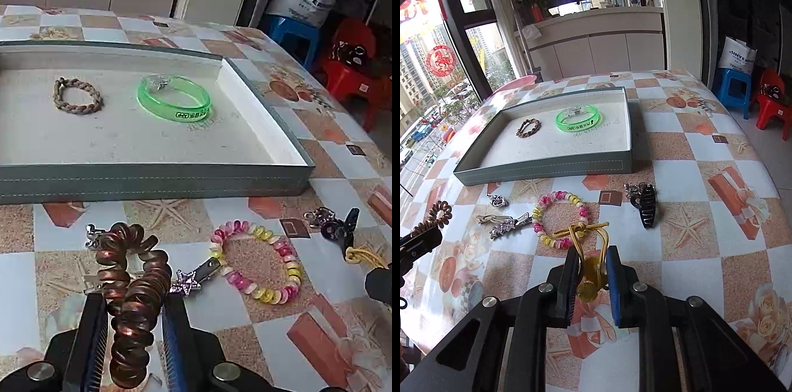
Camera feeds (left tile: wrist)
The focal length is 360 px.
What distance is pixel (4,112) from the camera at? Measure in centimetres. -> 28.1 centimetres
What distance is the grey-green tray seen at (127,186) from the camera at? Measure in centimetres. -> 24.5 centimetres
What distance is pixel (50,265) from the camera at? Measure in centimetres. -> 19.7 centimetres
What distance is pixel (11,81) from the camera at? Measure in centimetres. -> 31.9 centimetres
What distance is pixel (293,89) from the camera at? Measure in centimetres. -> 50.0 centimetres
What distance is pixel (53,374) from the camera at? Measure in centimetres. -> 6.9 centimetres
